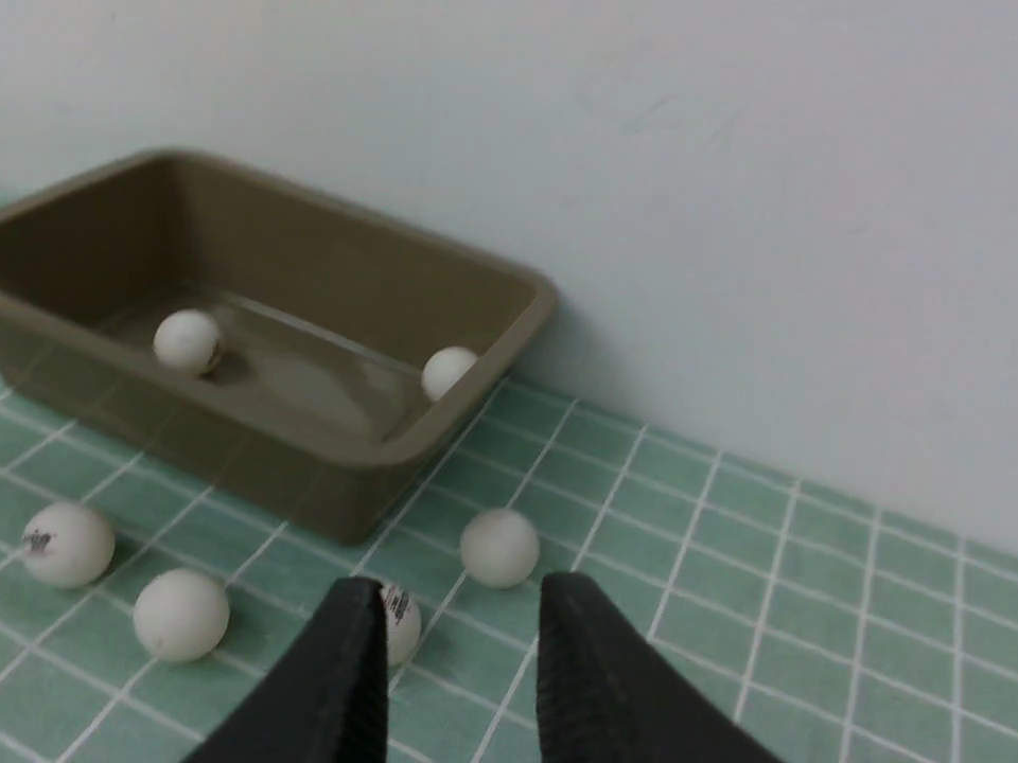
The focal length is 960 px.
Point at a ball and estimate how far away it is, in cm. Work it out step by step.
Location: (403, 623)
Edge pixels: (399, 585), (407, 660)
Apparent span = √((407 - 399)² + (660 - 585)²) = 75 px
Physical span ≈ 3.3 cm
Distance from the camera = focal length · physical span / apparent span = 960 · 3.3 / 75 = 42.2 cm
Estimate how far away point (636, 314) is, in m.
0.592
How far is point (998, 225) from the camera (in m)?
0.479
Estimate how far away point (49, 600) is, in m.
0.450
